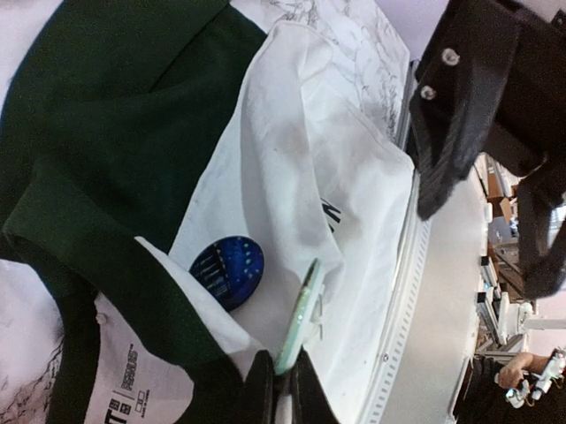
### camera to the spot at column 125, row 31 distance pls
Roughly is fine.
Depth: 0.16 m.

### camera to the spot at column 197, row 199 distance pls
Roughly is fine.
Depth: 0.18 m.

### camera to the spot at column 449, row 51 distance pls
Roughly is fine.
Depth: 0.09 m.

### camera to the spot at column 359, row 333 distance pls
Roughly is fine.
Depth: 0.29 m.

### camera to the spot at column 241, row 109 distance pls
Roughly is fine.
Depth: 0.20 m.

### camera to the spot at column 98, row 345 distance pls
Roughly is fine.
Depth: 0.12 m.

